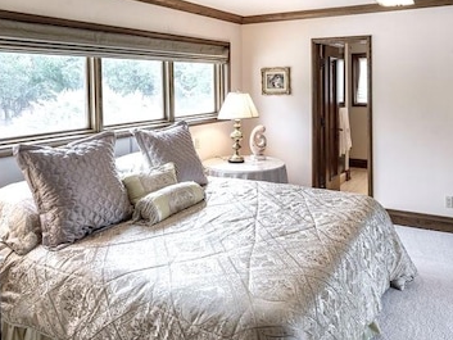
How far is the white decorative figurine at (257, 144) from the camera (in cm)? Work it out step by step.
Opposite edges: (258, 124), (258, 160)
Physical size ~ 38.4 cm
Apparent size = 160 - 124 = 36 px
Focal length ~ 490 px
Depth = focal length * physical size / apparent size = 490 * 38.4 / 36 = 522.7 cm
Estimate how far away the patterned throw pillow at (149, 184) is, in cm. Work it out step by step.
Opposite edges: (126, 190), (175, 171)
Physical size ~ 34.8 cm
Apparent size = sqrt((175 - 126)**2 + (190 - 171)**2) = 53 px
Depth = focal length * physical size / apparent size = 490 * 34.8 / 53 = 321.7 cm
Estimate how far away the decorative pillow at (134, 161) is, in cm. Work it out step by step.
Opposite edges: (116, 168), (146, 160)
Physical size ~ 23.0 cm
Apparent size = sqrt((146 - 116)**2 + (168 - 160)**2) = 31 px
Depth = focal length * physical size / apparent size = 490 * 23.0 / 31 = 363.5 cm
